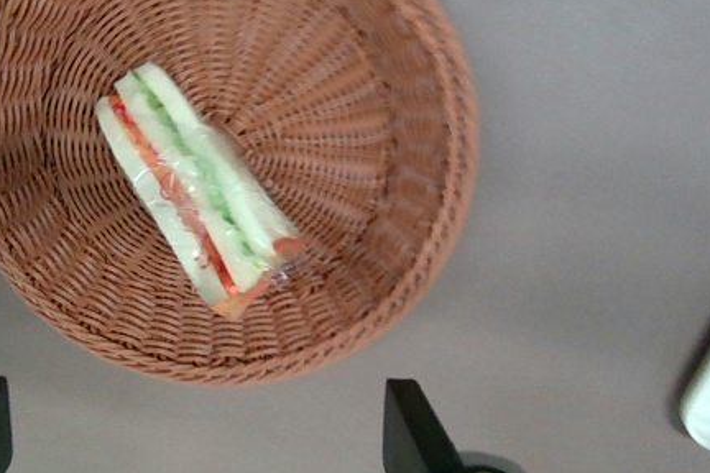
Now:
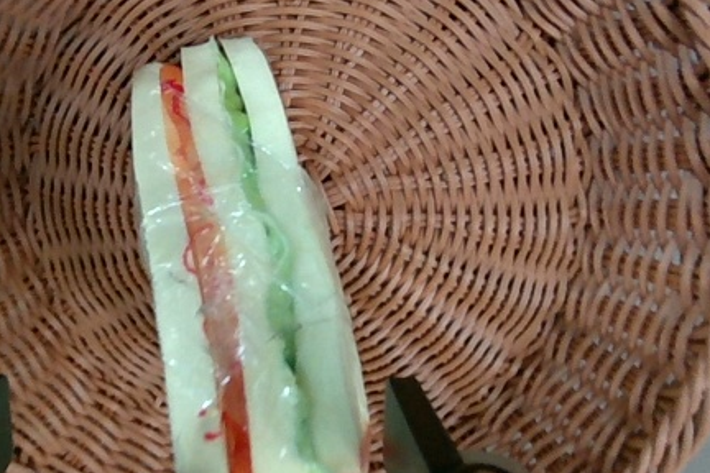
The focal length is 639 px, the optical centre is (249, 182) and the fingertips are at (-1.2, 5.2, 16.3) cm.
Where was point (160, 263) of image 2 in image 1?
[150, 202]
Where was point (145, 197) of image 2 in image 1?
[129, 172]
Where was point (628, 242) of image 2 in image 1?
[410, 145]
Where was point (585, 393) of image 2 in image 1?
[396, 235]
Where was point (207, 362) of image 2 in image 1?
[190, 235]
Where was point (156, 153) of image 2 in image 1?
[125, 147]
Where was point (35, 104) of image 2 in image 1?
[45, 147]
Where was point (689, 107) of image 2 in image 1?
[424, 70]
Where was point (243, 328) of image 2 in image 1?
[201, 213]
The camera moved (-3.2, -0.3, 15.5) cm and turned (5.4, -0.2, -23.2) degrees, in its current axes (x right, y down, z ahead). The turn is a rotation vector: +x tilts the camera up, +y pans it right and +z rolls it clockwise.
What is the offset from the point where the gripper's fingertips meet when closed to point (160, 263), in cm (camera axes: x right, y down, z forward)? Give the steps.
Same point in image 1: (150, 202)
Lens distortion: small
Corrected for the turn = (150, 202) rotated by (-5.4, 0.2, 23.2) degrees = (140, 220)
Disparity in y = 220 - 263 = -43 px
Pixels from centre = 220 - 182 = 38 px
Depth = (focal length * move down - pixels from centre * move ahead) / disparity = (639 * (-0.3) - 38 * 15.5) / (-43) = (-191.7 - 589) / (-43) = -780.7 / (-43) = 18.2 cm
Right of the camera = (x - centre x) * depth / focal length = (160 - 249) * 18.2 / 639 = -2.5 cm
Down from the camera = (y - centre y) * depth / focal length = (263 - 182) * 18.2 / 639 = 2.3 cm
Offset = (right, down, depth) - fingertips = (-2.5, 2.3, 18.2) - (-1.2, 5.2, 16.3) = (-1.3, -2.9, 1.9) cm
Between the fingers? no
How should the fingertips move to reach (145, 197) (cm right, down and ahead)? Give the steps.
Same point in image 1: (129, 172)
Lens distortion: small
Corrected for the turn = (129, 172) rotated by (-5.4, 0.2, 23.2) degrees = (133, 185)
Disparity in x = 133 - 145 = -12 px
Pixels from centre = 133 - 249 = -116 px
Depth = (focal length * move right - pixels from centre * move ahead) / disparity = (639 * (-3.2) - (-116) * 15.5) / (-12) = (-2044.8 - (-1798)) / (-12) = -246.8 / (-12) = 20.6 cm
Right of the camera = (x - centre x) * depth / focal length = (145 - 249) * 20.6 / 639 = -3.4 cm
Down from the camera = (y - centre y) * depth / focal length = (197 - 182) * 20.6 / 639 = 0.5 cm
Offset = (right, down, depth) - fingertips = (-3.4, 0.5, 20.6) - (-1.2, 5.2, 16.3) = (-2.2, -4.7, 4.3) cm
Between the fingers? no
